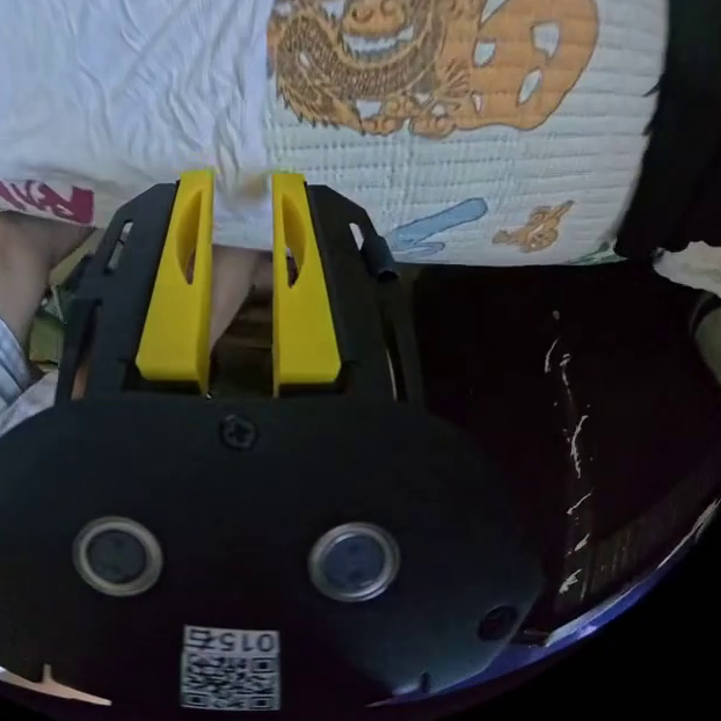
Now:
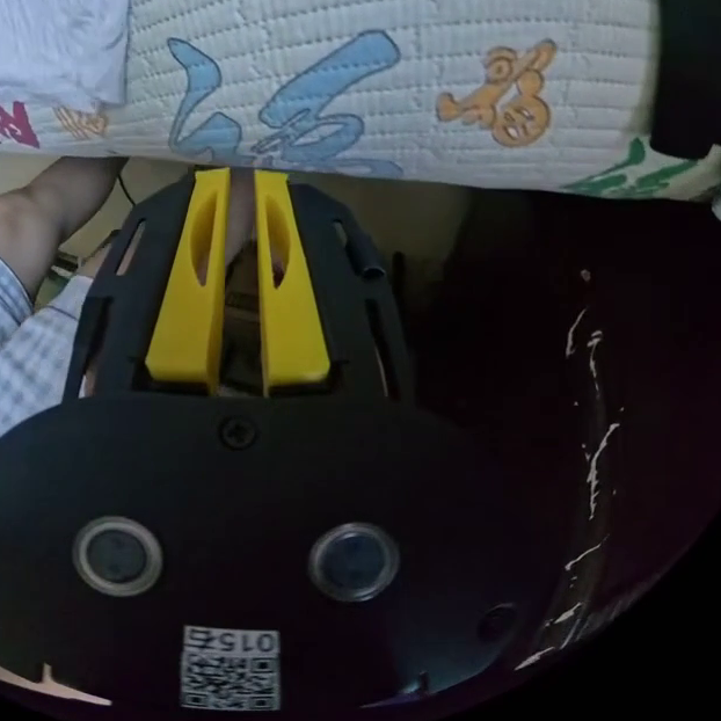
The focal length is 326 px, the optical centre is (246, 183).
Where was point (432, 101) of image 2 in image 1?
[493, 234]
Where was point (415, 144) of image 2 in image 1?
[470, 254]
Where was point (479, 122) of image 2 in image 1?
[515, 243]
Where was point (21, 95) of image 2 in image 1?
[88, 186]
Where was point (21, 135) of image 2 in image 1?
[70, 214]
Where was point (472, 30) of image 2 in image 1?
[531, 198]
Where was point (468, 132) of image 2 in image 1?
[507, 248]
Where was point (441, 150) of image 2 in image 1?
[484, 256]
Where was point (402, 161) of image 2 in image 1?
[452, 259]
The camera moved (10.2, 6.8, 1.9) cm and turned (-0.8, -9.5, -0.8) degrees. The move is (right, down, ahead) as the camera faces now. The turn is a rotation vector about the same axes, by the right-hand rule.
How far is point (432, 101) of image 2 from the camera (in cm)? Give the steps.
Match in image 1: (493, 234)
Lens distortion: too large to triangulate
Depth ~ 12.5 cm
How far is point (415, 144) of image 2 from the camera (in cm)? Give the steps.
Match in image 1: (470, 254)
Lens distortion: too large to triangulate
Depth ~ 14.7 cm
